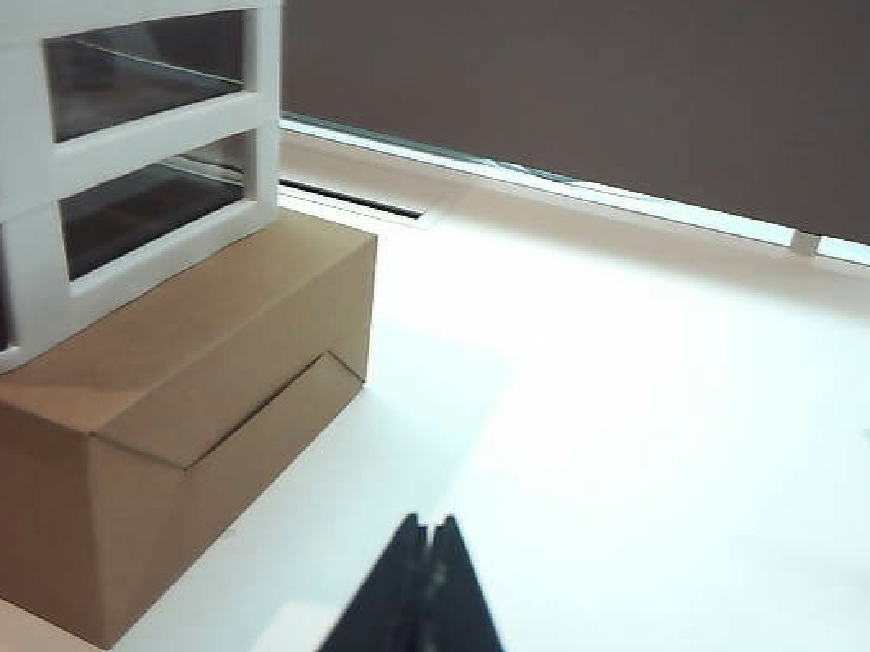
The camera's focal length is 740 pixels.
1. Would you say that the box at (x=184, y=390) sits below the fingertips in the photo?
no
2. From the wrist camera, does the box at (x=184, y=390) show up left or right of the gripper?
left
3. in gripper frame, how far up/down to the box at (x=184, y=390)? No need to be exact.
3 inches down
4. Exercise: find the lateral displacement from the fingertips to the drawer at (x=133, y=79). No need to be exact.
5 inches to the left
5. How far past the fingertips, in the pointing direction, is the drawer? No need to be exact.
8 inches
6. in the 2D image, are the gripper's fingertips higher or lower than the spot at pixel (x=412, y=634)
higher
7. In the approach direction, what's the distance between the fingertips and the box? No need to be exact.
5 inches
